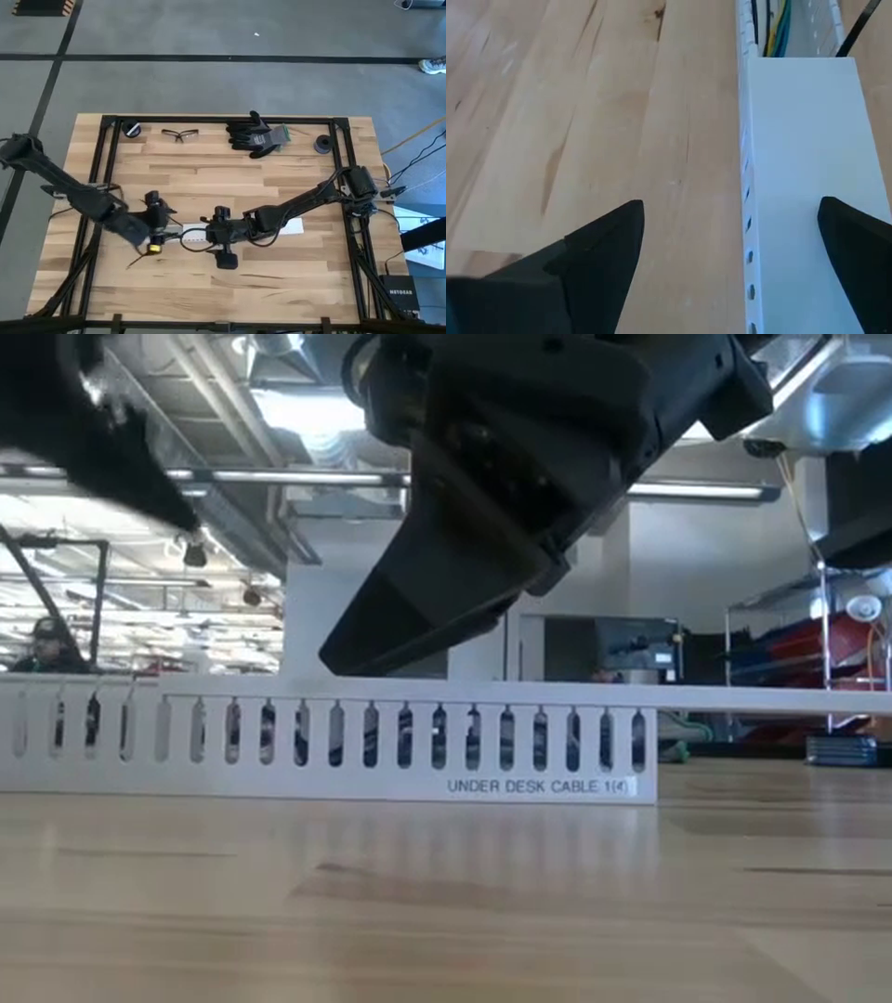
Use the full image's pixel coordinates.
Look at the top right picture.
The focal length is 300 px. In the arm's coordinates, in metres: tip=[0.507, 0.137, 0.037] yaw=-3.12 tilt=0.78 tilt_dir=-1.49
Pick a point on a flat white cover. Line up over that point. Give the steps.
Flat white cover: pixel (810, 186)
Going straight down, the gripper lands at: (735, 241)
Offset right in the image ≈ 0.026 m
Offset up in the image ≈ 0.009 m
Image right, in the arm's axes = (cos(yaw), sin(yaw)) = (cos(-3.12), sin(-3.12)) = (-1.000, -0.022)
Image up, in the arm's axes = (-sin(yaw), cos(yaw)) = (0.022, -1.000)
Move = offset right * image right + offset up * image up = 0.026 * (-1.000, -0.022) + 0.009 * (0.022, -1.000) = (-0.026, -0.010) m
Goal = tip + move = (0.507, 0.137) + (-0.026, -0.010) = (0.481, 0.127) m
Length of the move = sqrt((-0.026)^2 + (-0.010)^2) = 0.028 m
Already lined up (within 0.02 m)? 0.028 >= 0.02, so no
